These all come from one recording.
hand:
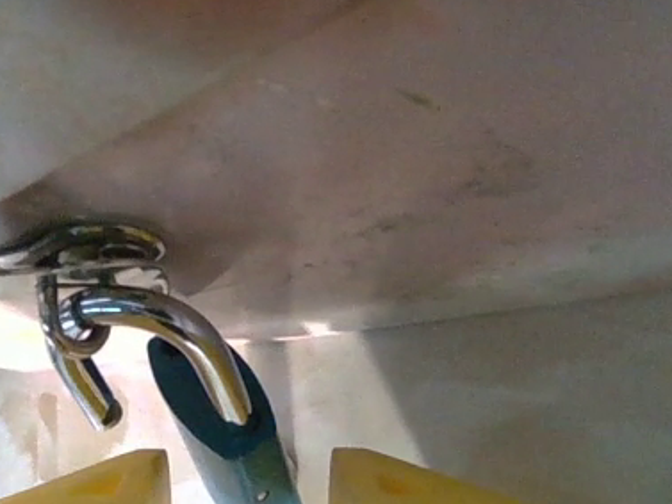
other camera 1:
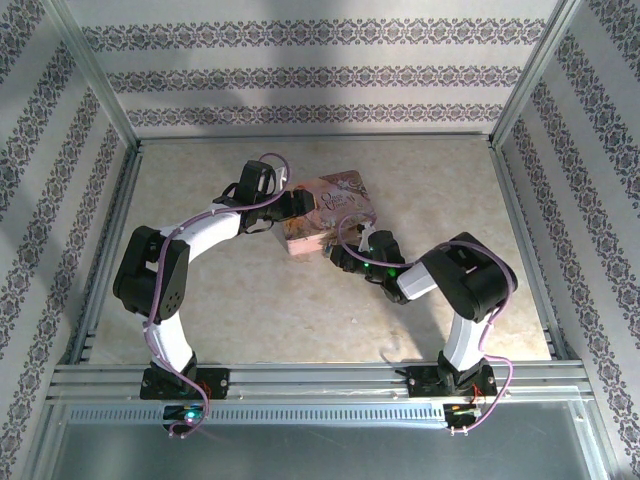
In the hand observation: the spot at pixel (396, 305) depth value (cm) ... 10.4
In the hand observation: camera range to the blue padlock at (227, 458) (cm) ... 9.4
